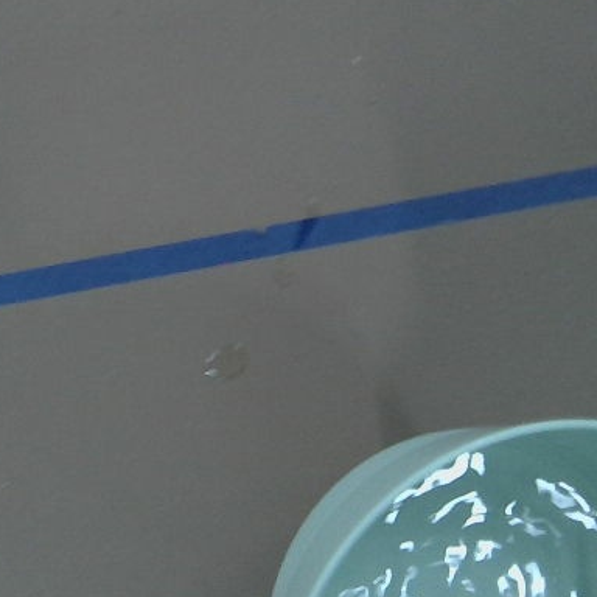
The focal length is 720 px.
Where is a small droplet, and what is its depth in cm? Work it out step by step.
Pixel: (227, 364)
Edge pixels: (205, 361), (247, 361)
Apparent span = 247 - 205 = 42 px
Actual span ≈ 1.3 cm
Depth = focal length * actual span / apparent span = 720 * 1.3 / 42 = 22.3 cm
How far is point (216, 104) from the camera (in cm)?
22.8
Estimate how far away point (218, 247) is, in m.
0.230
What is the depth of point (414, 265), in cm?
23.1
